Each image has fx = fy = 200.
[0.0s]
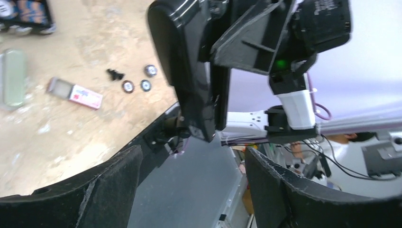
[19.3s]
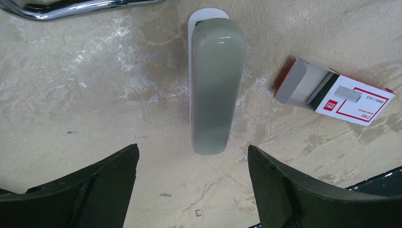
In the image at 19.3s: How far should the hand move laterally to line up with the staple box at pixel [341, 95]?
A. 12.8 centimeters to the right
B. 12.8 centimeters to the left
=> A
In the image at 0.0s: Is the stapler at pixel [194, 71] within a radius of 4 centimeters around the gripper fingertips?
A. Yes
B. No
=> B
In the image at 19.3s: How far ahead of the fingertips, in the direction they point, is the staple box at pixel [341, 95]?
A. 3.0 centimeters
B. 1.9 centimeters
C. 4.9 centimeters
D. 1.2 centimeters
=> C
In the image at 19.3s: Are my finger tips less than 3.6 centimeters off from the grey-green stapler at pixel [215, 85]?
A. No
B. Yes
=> A
